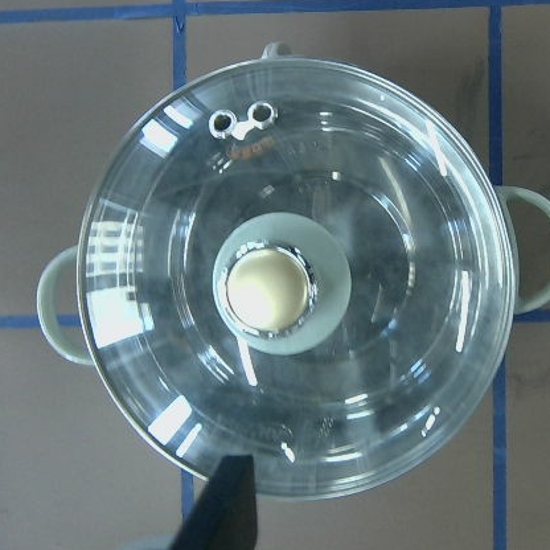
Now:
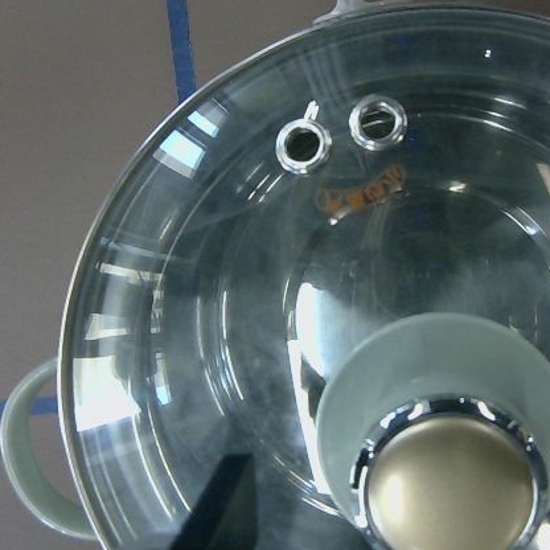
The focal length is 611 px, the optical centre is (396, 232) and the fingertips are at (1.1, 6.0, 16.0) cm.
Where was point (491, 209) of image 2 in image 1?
[355, 188]
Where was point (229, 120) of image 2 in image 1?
[190, 112]
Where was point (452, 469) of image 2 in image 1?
[272, 273]
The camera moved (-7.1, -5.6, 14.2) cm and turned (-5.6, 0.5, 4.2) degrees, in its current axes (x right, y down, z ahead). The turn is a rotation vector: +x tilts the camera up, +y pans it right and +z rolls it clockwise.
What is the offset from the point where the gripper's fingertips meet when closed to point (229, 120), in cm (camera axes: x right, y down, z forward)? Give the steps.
Match in image 1: (190, 112)
Lens distortion: small
Without the rotation = (190, 112) rotated by (5.6, -0.5, -4.2) degrees = (168, 64)
Parallax in x = 168 − 229 = -61 px
Pixels from centre = 168 − 396 = -228 px
Depth = (focal length × move right − pixels from centre × move ahead) / parallax = (611 × (-7.1) − (-228) × 14.2) / (-61) = (-4338.1 − (-3237.6)) / (-61) = -1100.5 / (-61) = 18.0 cm
Right of the camera = (x − centre x) × depth / focal length = (229 − 396) × 18.0 / 611 = -4.9 cm
Down from the camera = (y − centre y) × depth / focal length = (120 − 232) × 18.0 / 611 = -3.3 cm
Offset = (right, down, depth) − fingertips = (-4.9, -3.3, 18.0) − (1.1, 6.0, 16.0) = (-6.0, -9.3, 2.0) cm
Between the fingers? no
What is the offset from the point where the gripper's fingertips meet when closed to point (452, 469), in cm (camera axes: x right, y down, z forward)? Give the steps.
Match in image 1: (272, 273)
Lens distortion: small
Without the rotation = (272, 273) rotated by (5.6, -0.5, -4.2) degrees = (268, 222)
Parallax in y = 222 − 469 = -247 px
Pixels from centre = 222 − 232 = -10 px
Depth = (focal length × move down − pixels from centre × move ahead) / parallax = (611 × (-5.6) − (-10) × 14.2) / (-247) = (-3421.6 − (-142)) / (-247) = -3279.6 / (-247) = 13.3 cm
Right of the camera = (x − centre x) × depth / focal length = (452 − 396) × 13.3 / 611 = 1.2 cm
Down from the camera = (y − centre y) × depth / focal length = (469 − 232) × 13.3 / 611 = 5.2 cm
Offset = (right, down, depth) − fingertips = (1.2, 5.2, 13.3) − (1.1, 6.0, 16.0) = (0.1, -0.8, -2.7) cm
Between the fingers? maybe
